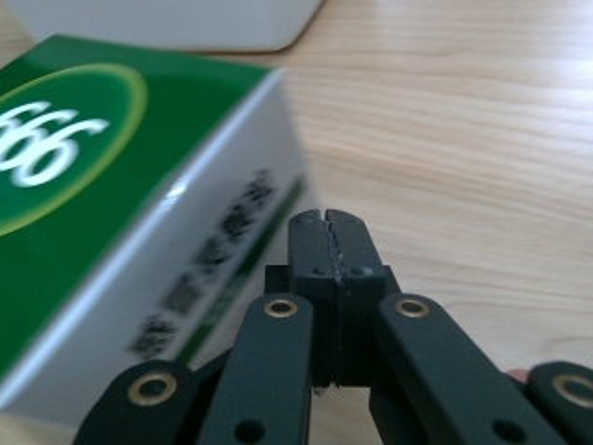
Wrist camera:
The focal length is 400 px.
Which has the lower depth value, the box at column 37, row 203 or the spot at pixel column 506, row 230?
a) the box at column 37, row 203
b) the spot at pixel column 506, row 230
a
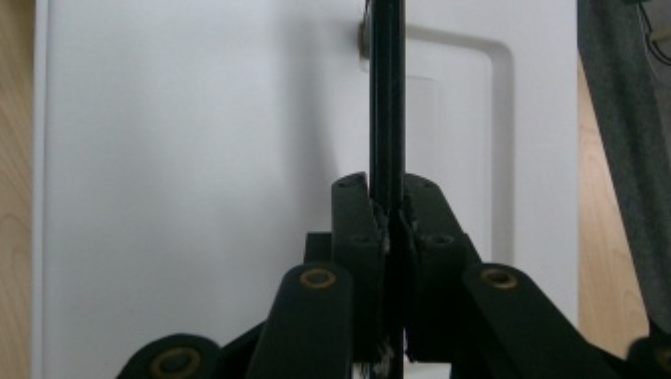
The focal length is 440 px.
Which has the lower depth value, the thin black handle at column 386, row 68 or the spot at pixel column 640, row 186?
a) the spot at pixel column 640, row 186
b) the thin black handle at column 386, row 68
b
